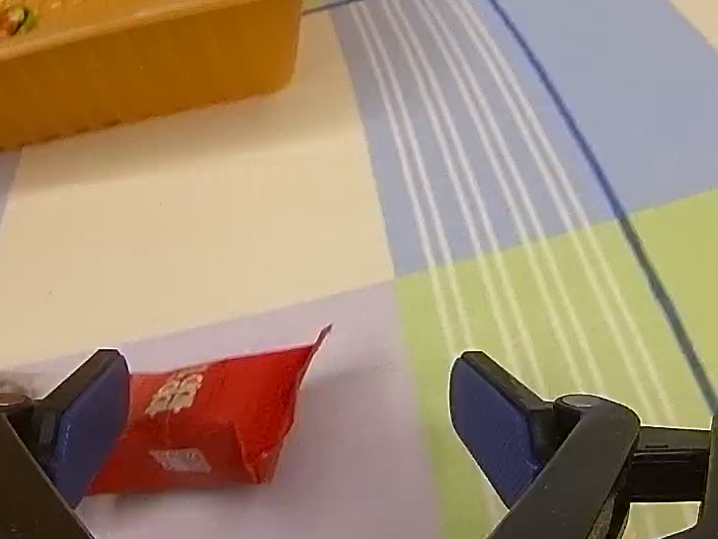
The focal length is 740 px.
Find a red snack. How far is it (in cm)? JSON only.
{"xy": [199, 425], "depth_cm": 15.9}
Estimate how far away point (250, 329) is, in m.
0.214
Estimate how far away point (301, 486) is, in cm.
17.3
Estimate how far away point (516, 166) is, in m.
0.238
